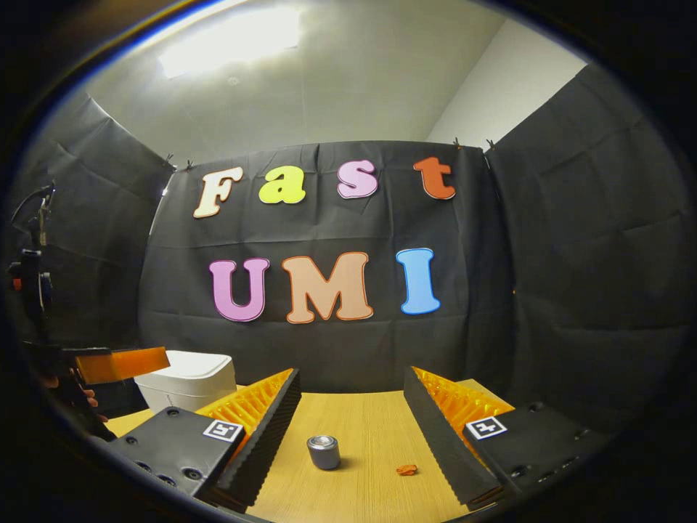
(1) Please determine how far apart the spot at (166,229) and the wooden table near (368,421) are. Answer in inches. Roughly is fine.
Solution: They're about 51 inches apart.
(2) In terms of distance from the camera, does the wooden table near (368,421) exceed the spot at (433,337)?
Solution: No
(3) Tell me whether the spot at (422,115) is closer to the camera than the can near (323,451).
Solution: No
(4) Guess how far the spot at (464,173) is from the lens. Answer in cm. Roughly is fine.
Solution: I'd say 110 centimetres.
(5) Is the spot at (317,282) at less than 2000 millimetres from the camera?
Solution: Yes
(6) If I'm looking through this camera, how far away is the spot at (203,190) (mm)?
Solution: Around 1051 millimetres.
